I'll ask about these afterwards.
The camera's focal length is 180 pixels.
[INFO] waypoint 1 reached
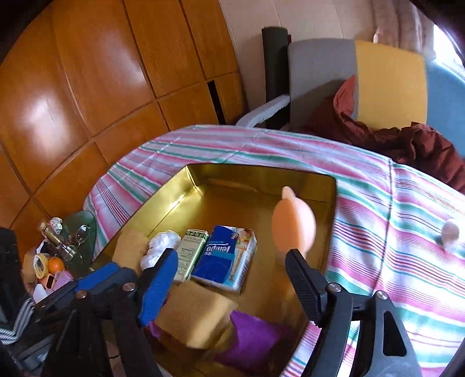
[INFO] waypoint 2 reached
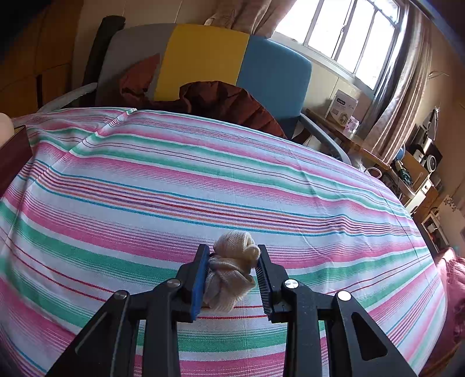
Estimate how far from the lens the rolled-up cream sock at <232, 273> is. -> 9.7 cm
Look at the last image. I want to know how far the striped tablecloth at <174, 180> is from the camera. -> 17.9 cm
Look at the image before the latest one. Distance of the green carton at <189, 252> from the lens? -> 19.8 cm
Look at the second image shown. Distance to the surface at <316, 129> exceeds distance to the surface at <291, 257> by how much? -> 54.4 cm
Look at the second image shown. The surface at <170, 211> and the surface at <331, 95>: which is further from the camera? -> the surface at <331, 95>
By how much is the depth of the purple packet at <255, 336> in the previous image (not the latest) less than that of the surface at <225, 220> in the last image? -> 4.8 cm
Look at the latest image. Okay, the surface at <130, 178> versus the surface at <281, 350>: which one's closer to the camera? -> the surface at <281, 350>
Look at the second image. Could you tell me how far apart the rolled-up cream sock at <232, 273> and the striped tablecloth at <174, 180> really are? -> 12.0 cm
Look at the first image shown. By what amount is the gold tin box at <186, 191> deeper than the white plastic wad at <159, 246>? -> 13.2 cm
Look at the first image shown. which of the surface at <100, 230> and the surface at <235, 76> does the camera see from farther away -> the surface at <235, 76>
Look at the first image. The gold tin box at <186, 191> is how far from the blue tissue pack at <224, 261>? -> 20.2 cm
